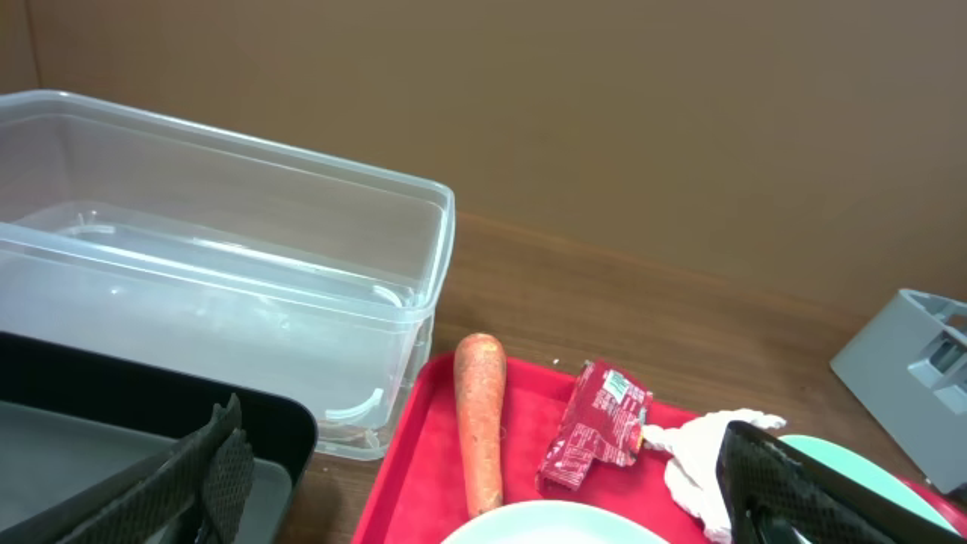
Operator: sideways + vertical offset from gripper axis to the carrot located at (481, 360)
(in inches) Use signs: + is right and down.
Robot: [-0.1, 4.8]
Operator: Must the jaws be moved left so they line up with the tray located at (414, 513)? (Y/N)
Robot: Y
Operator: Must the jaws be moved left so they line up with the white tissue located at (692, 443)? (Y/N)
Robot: N
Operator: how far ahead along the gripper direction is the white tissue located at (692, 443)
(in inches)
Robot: 6.5
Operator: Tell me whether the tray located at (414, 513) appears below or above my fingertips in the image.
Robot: below
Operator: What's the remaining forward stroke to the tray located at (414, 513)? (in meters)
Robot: 0.106
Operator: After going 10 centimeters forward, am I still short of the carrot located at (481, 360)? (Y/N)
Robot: Y
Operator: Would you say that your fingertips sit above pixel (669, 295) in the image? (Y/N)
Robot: N
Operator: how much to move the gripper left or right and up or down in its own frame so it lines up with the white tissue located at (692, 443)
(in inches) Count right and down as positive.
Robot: [5.3, 6.5]
